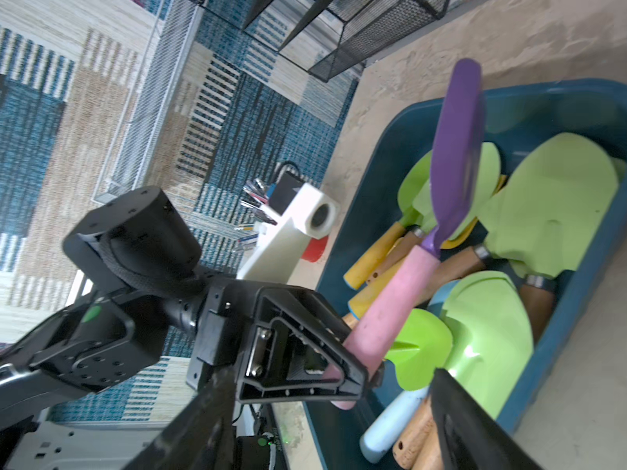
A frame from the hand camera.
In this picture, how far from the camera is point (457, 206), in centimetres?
13.7 centimetres
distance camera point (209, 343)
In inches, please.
6.7 inches
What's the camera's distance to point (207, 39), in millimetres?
571 millimetres
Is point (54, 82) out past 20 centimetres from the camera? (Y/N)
Y
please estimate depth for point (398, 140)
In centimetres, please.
32.5 centimetres
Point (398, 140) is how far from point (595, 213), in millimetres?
206 millimetres
